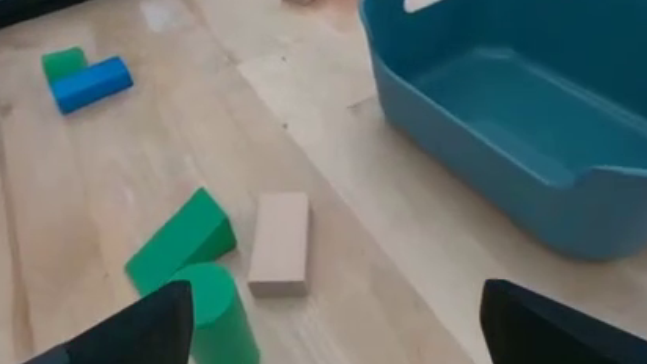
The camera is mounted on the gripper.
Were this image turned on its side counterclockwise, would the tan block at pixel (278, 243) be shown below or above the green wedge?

Above

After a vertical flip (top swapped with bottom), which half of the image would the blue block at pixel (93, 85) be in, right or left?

Left

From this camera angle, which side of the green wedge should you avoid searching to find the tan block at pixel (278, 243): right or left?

Left

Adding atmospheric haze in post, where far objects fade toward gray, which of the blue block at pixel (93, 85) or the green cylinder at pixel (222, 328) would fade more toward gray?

The blue block

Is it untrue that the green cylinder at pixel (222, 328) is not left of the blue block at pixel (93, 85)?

No

